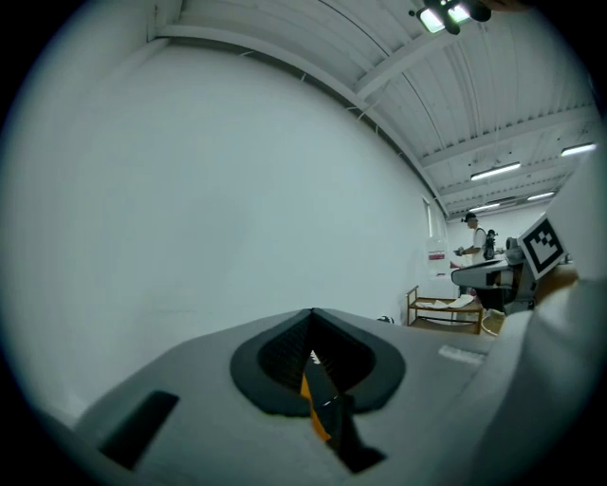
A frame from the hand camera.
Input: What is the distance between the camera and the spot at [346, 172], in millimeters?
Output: 976 millimeters
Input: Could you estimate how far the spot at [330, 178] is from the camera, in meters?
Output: 0.87 meters
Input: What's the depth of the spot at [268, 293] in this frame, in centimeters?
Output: 57 centimeters
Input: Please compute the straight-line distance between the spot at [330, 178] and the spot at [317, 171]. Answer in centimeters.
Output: 11 centimeters
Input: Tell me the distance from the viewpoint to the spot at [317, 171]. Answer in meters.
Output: 0.81 meters
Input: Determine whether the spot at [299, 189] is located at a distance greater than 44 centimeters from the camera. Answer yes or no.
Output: yes
